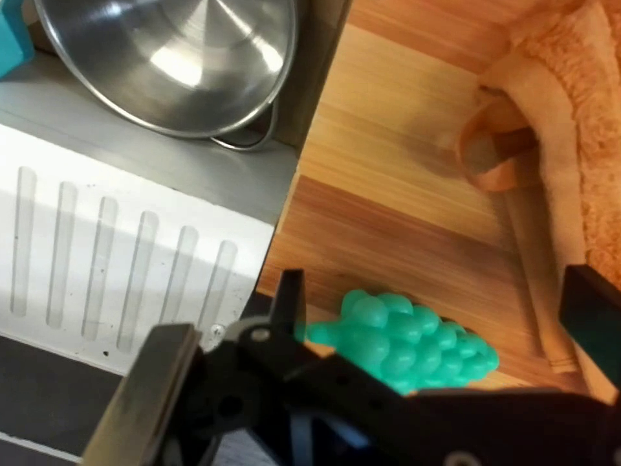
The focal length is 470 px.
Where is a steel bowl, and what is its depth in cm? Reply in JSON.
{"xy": [180, 60], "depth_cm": 25.1}
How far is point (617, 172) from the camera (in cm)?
15.7
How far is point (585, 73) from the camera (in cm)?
14.0
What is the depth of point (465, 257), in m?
0.204
